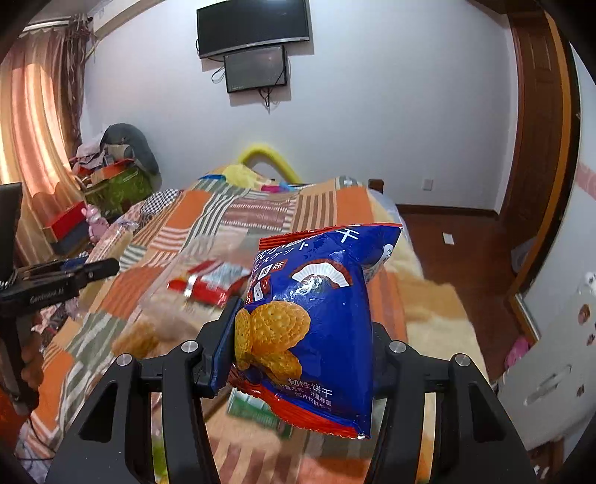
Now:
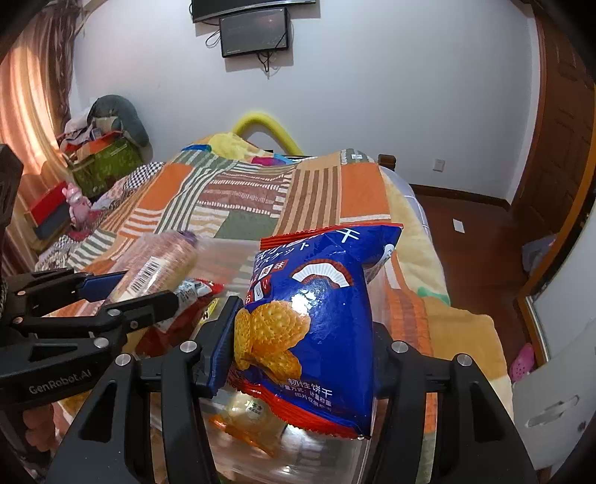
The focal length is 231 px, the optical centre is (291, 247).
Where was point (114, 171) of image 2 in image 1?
[128, 196]
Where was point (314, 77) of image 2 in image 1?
[310, 111]
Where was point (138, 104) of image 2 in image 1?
[148, 134]
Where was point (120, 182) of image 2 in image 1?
[137, 206]
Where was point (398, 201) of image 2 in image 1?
[381, 215]
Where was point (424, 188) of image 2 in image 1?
[414, 207]
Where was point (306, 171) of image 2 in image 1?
[308, 196]
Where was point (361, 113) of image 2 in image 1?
[353, 142]
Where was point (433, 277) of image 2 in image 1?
[410, 269]
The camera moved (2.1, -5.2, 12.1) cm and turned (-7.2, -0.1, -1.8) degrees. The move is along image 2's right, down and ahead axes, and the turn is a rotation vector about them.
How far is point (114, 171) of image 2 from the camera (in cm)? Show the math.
Same point in image 1: (128, 196)
Lens distortion: too large to triangulate
Depth ≈ 117.5 cm
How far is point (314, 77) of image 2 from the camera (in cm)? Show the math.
Same point in image 1: (310, 111)
Lens distortion: too large to triangulate
Depth ≈ 106.5 cm
